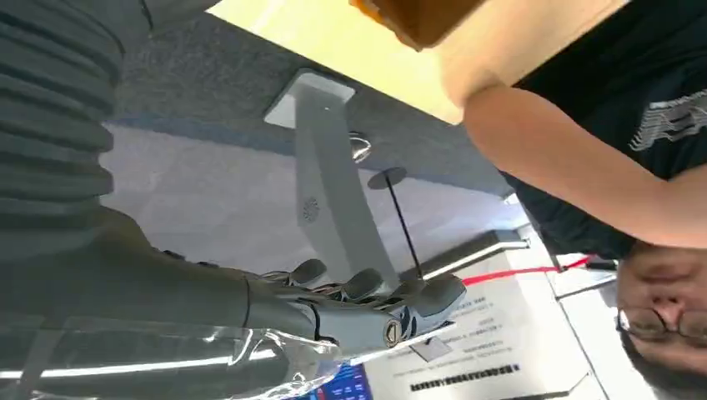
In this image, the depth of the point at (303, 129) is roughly 144 centimetres.
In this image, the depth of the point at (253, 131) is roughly 172 centimetres.
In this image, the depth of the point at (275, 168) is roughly 211 centimetres.
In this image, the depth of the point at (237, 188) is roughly 218 centimetres.
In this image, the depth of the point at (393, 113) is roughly 190 centimetres.
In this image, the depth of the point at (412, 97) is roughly 48 centimetres.
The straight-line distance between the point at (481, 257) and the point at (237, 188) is 452 centimetres.
